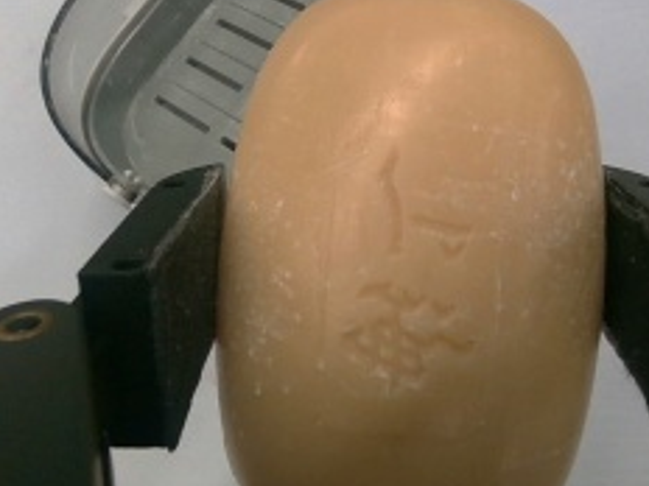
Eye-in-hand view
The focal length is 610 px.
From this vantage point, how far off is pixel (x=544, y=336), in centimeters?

8.2 cm.

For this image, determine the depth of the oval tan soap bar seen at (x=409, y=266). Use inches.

3.1 in.

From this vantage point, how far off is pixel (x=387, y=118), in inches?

3.2 in.

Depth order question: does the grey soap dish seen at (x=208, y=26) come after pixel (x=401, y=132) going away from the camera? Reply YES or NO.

YES.

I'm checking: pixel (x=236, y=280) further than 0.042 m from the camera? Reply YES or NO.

YES.

